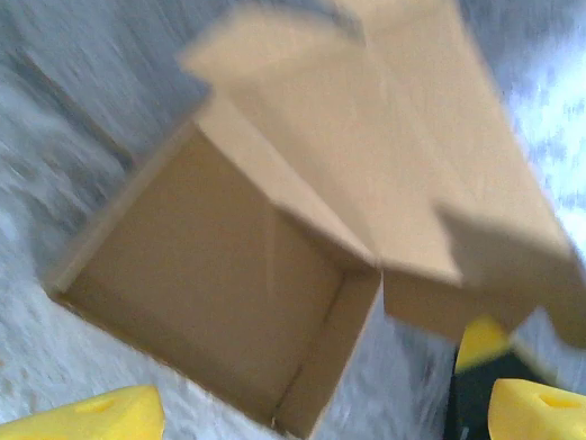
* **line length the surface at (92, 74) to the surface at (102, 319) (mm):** 150
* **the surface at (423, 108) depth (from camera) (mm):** 175
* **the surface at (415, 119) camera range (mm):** 183
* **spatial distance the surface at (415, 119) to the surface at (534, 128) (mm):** 488
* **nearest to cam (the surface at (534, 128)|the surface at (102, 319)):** surface at (102, 319)
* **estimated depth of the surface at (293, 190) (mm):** 322
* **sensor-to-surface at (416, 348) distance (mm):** 449
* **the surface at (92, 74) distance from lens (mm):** 281
